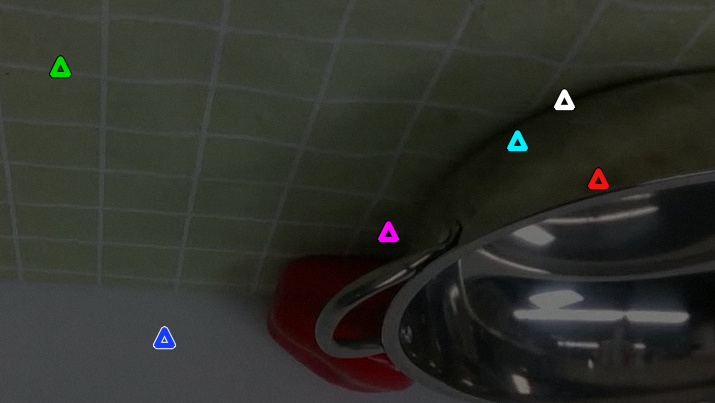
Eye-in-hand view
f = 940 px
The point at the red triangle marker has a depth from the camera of 0.34 m.
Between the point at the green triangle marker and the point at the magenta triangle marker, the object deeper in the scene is the point at the magenta triangle marker.
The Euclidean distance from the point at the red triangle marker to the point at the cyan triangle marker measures 0.06 m.
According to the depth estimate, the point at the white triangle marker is 0.40 m from the camera.
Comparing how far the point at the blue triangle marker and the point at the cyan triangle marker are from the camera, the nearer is the point at the cyan triangle marker.
